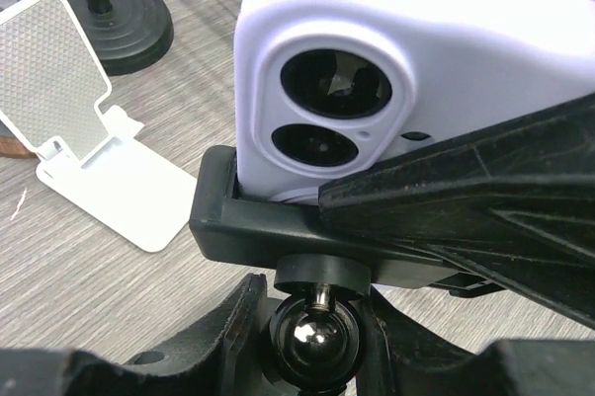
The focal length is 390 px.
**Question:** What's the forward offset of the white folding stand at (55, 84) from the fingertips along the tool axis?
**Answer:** Approximately 125 millimetres

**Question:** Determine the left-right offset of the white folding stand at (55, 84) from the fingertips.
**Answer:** Left by 143 millimetres

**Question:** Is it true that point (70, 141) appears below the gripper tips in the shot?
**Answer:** No

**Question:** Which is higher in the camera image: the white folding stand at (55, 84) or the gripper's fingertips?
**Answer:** The white folding stand at (55, 84)

